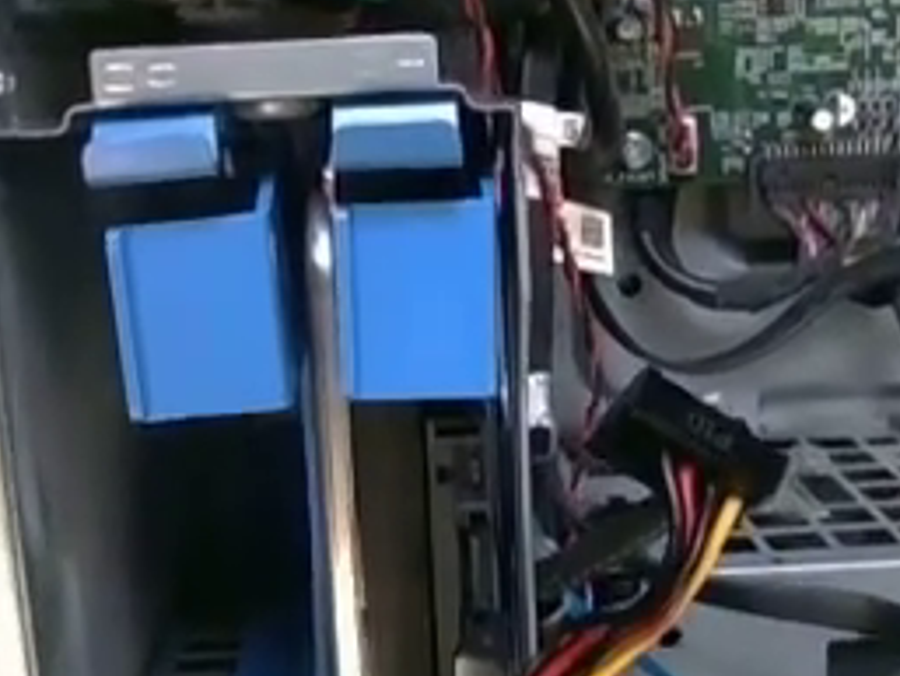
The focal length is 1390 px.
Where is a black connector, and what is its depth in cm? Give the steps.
Position in the image: (656, 425)
Endpoints: (612, 405), (765, 497)
Span in the image = √((765 − 612)² + (497 − 405)²) = 179 px
True span ≈ 2.4 cm
Distance from the camera = focal length × true span / span in the image = 1390 × 2.4 / 179 = 18.6 cm
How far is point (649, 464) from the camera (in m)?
0.189
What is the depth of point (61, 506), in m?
0.213
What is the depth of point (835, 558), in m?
0.254
